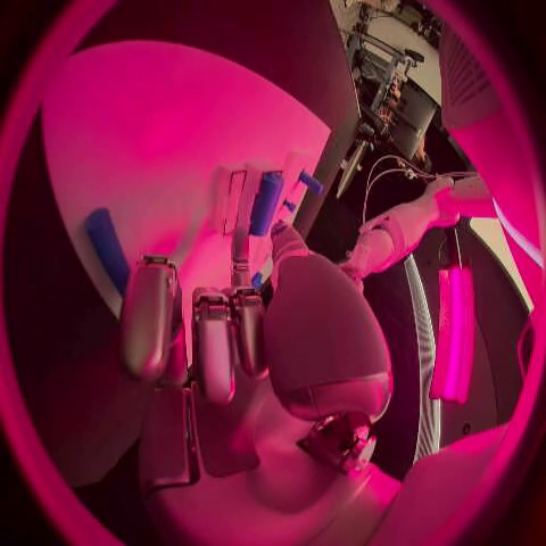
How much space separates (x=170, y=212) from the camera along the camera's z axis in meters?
0.092

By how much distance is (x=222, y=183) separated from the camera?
115 millimetres

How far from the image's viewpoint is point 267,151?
14.3 centimetres

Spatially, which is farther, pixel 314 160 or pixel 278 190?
pixel 314 160

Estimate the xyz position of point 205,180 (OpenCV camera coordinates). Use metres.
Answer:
(-0.049, -0.057, 0.104)

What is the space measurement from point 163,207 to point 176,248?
0.036 m

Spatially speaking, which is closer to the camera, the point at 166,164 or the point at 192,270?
the point at 166,164

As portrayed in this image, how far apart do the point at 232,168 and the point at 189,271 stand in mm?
91

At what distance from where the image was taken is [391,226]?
0.314m

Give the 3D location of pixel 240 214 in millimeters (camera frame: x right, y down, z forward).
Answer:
(-28, -47, 146)

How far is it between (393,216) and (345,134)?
0.242 meters

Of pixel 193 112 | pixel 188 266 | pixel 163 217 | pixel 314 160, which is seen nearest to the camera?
pixel 193 112

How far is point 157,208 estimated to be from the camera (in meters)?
0.082

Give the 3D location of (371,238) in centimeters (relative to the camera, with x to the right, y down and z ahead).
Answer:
(25.1, -6.8, 32.0)

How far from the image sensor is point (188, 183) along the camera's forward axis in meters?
0.093

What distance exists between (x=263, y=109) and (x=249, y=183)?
56 millimetres

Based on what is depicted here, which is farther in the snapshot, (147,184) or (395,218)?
(395,218)

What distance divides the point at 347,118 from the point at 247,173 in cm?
38.8

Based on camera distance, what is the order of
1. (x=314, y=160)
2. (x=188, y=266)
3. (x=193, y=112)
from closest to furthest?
1. (x=193, y=112)
2. (x=188, y=266)
3. (x=314, y=160)

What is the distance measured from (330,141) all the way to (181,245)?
356 millimetres

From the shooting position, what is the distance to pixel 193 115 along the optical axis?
0.219 ft

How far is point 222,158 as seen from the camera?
10.5 centimetres

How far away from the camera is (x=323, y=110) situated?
0.181m
